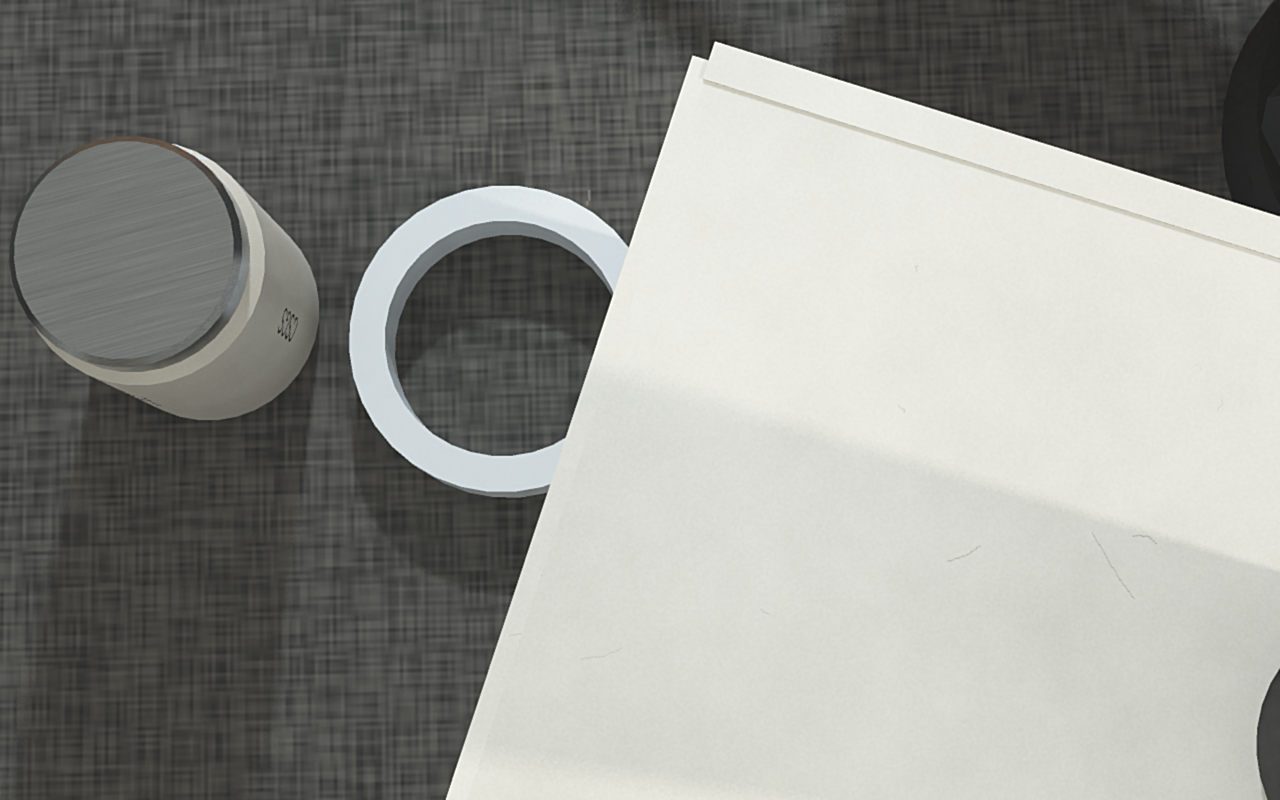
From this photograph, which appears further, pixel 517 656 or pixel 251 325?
pixel 251 325

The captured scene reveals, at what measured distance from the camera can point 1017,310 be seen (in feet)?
1.479

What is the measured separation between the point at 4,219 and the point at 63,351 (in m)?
0.126

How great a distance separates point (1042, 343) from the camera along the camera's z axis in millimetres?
450

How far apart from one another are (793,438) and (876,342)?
26 mm

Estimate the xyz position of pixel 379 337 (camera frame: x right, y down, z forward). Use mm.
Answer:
(-83, -20, 713)

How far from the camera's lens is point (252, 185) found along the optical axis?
2.444ft

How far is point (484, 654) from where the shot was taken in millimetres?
724

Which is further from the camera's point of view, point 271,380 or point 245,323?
point 271,380

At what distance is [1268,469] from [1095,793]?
0.240 feet

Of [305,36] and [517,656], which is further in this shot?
[305,36]

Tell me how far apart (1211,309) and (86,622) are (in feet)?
1.368

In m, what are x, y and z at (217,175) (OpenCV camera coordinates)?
(-0.122, -0.065, 0.643)

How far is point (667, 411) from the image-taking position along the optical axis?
1.477 feet

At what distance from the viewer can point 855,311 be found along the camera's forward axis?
1.482 feet

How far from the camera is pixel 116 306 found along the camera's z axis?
2.040 feet

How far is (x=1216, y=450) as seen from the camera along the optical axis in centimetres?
44.6

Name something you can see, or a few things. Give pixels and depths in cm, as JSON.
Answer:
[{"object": "jar", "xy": [163, 278], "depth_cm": 62.2}]
